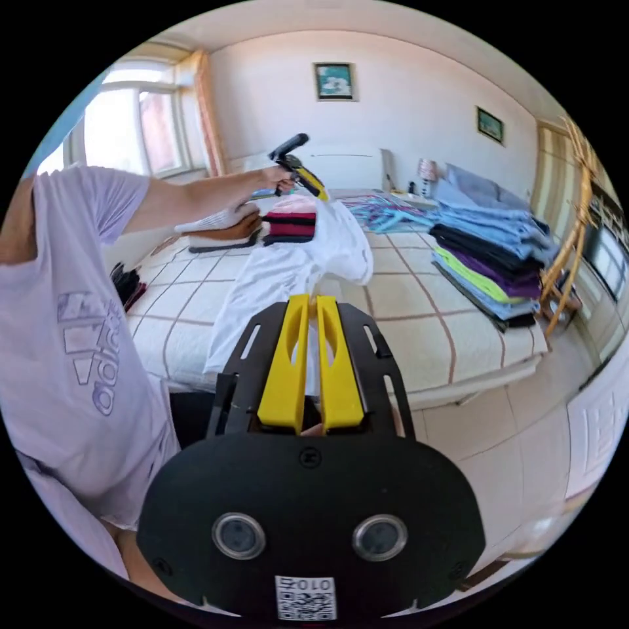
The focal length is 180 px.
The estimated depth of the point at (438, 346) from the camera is 0.38 metres.
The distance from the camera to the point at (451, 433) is 0.70 metres.
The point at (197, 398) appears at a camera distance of 0.36 metres.
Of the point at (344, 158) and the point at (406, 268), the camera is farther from the point at (344, 158).
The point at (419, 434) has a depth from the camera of 0.74 metres.
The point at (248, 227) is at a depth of 0.76 metres.
